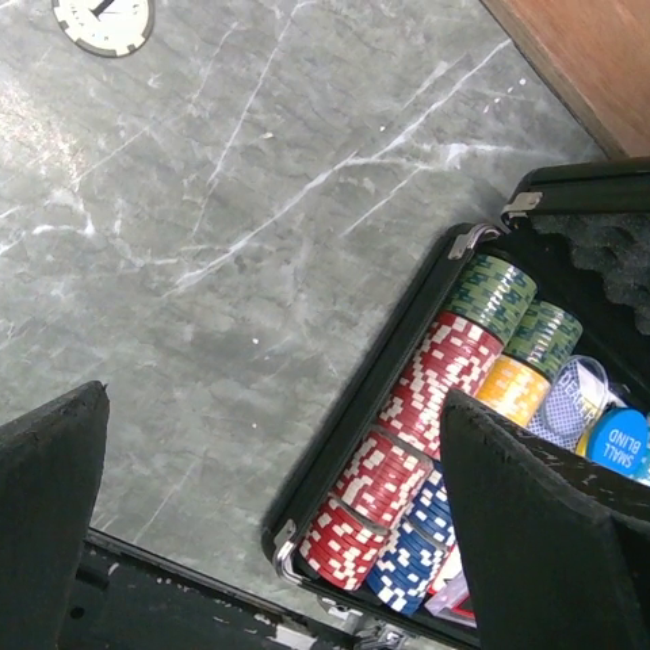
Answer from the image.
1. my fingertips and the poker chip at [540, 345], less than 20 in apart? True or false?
true
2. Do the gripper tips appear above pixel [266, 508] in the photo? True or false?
true
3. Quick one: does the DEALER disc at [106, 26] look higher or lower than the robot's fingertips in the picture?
higher
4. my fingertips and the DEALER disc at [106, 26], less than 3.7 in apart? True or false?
false
